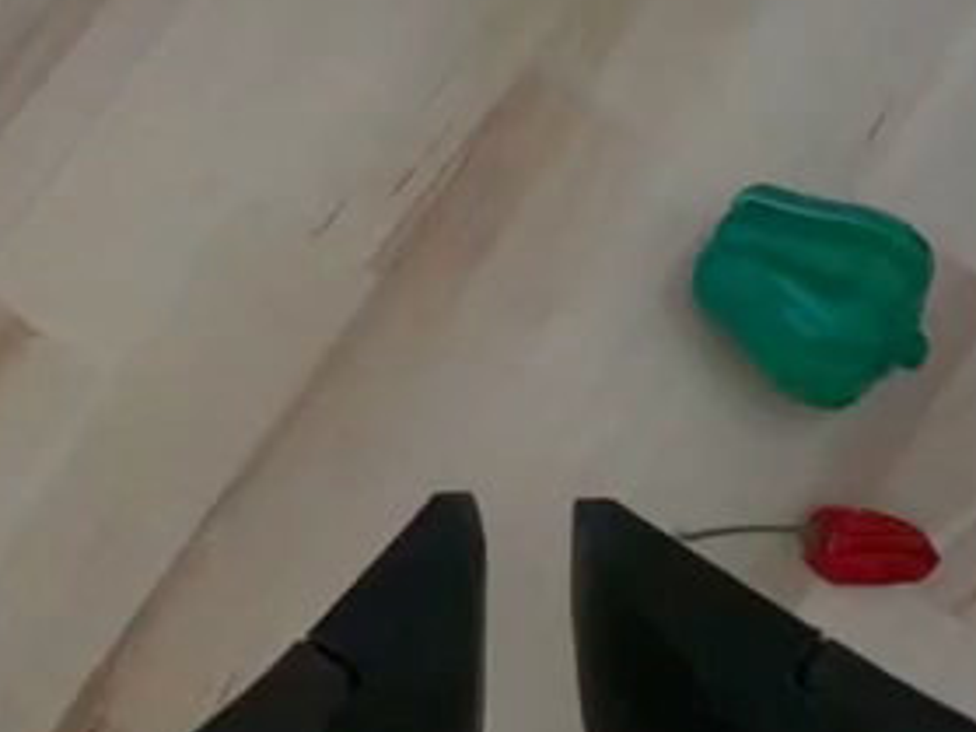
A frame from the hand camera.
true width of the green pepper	2 inches.
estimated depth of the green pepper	10 inches.
